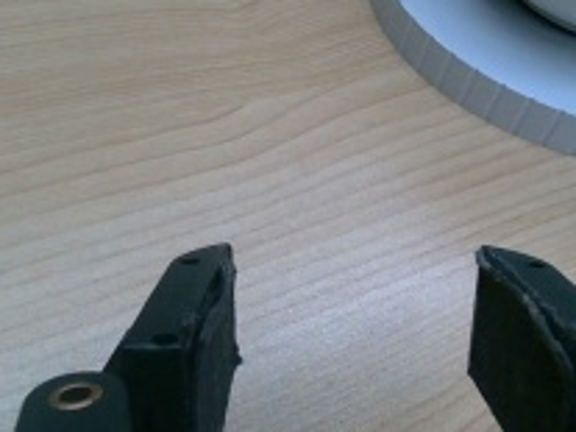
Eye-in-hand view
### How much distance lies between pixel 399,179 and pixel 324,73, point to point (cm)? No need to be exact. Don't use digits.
five centimetres

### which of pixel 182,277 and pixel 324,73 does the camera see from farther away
pixel 324,73

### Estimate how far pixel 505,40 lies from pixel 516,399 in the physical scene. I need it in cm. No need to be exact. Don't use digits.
sixteen centimetres

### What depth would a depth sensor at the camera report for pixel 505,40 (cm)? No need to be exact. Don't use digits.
twenty-one centimetres

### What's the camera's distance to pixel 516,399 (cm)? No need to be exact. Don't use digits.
nine centimetres

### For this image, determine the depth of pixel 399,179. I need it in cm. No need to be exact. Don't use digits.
eighteen centimetres

